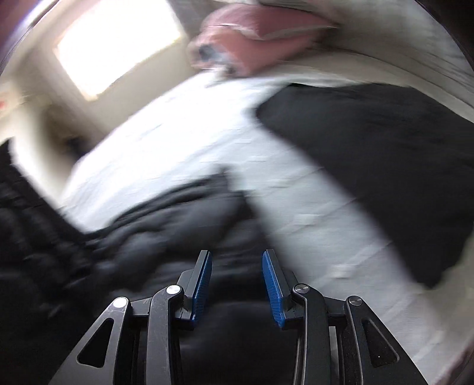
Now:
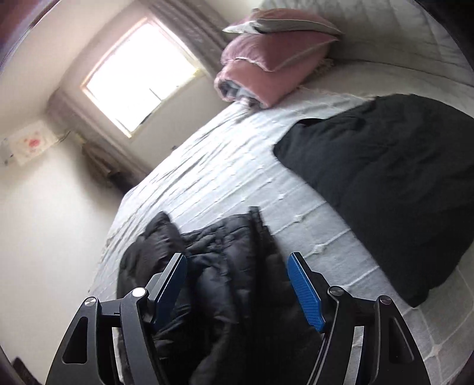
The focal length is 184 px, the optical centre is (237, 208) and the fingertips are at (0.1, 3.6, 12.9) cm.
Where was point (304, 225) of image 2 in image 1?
[294, 191]
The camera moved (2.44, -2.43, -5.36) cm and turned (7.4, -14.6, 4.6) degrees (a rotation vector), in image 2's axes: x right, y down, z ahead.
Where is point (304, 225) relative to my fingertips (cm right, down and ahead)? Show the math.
Match in image 1: (294, 191)
Lens distortion: small
Without the rotation = (294, 191) rotated by (-7.4, 14.6, -4.6) degrees = (350, 207)
Shift in x = 350 - 304 = 46 px
Pixels from centre = 350 - 237 = 113 px
Depth = (focal length × move right - pixels from centre × move ahead) / shift = (184 × 2.44 - 113 × (-5.36)) / 46 = (448.96 - (-605.68)) / 46 = 1054.64 / 46 = 22.9 cm
Right of the camera ≈ 8.8 cm
Down from the camera ≈ 2.2 cm
Offset = (right, down, depth) - fingertips = (8.8, 2.2, 22.9) - (0.1, 3.6, 12.9) = (8.7, -1.4, 10.0) cm
Would the fingertips close on that exact spot? no
